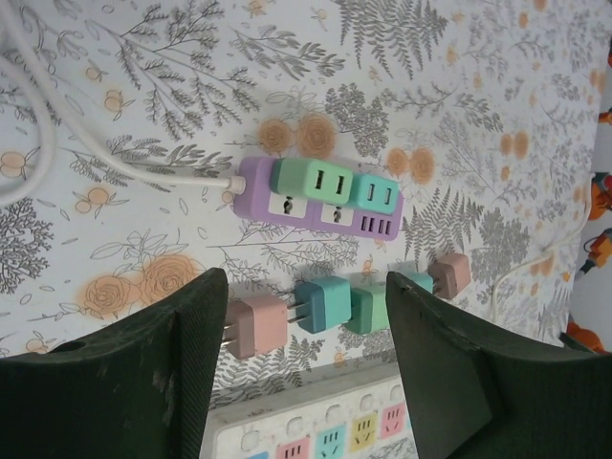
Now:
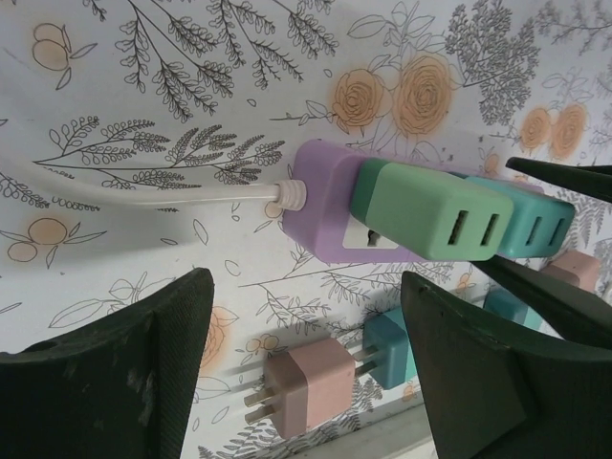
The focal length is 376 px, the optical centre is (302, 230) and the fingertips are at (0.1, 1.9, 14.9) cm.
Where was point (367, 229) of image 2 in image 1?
[283, 202]
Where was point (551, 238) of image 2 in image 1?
[384, 201]
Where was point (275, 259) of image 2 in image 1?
[229, 230]
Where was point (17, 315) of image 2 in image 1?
[74, 246]
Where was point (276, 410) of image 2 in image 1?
[234, 339]
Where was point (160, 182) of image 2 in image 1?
[162, 173]
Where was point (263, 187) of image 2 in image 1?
[221, 179]
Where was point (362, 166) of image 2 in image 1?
[274, 162]
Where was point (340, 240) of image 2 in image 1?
[266, 207]
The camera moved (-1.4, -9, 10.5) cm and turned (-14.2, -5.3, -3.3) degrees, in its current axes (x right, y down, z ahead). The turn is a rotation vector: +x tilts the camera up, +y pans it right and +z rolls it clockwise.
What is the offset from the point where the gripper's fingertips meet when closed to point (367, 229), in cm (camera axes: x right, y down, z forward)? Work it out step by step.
Same point in image 1: (283, 202)
Lens distortion: small
Without the rotation = (283, 202) rotated by (14.2, 5.3, 3.3) degrees = (322, 104)
Disparity in y = 104 - 229 = -125 px
Pixels from centre = 104 - 230 = -126 px
Depth = (focal length · move down - pixels from centre · move ahead) / disparity = (376 · (-9) - (-126) · 10.5) / (-125) = (-3384 - (-1323)) / (-125) = -2061 / (-125) = 16.5 cm
Right of the camera = (x - centre x) · depth / focal length = (367 - 302) · 16.5 / 376 = 2.9 cm
Down from the camera = (y - centre y) · depth / focal length = (229 - 230) · 16.5 / 376 = 0.0 cm
Offset = (right, down, depth) - fingertips = (2.9, 0.0, 16.5) - (0.1, 1.9, 14.9) = (2.8, -1.9, 1.6) cm
Between the fingers? no
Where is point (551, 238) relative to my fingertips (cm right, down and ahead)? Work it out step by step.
Same point in image 1: (384, 201)
Lens distortion: small
Without the rotation = (384, 201) rotated by (14.2, 5.3, 3.3) degrees = (431, 108)
Disparity in y = 108 - 238 = -130 px
Pixels from centre = 108 - 230 = -122 px
Depth = (focal length · move down - pixels from centre · move ahead) / disparity = (376 · (-9) - (-122) · 10.5) / (-130) = (-3384 - (-1281)) / (-130) = -2103 / (-130) = 16.2 cm
Right of the camera ≈ 10.9 cm
Down from the camera ≈ 0.4 cm
Offset = (right, down, depth) - fingertips = (10.9, 0.4, 16.2) - (0.1, 1.9, 14.9) = (10.8, -1.5, 1.3) cm
Between the fingers? no
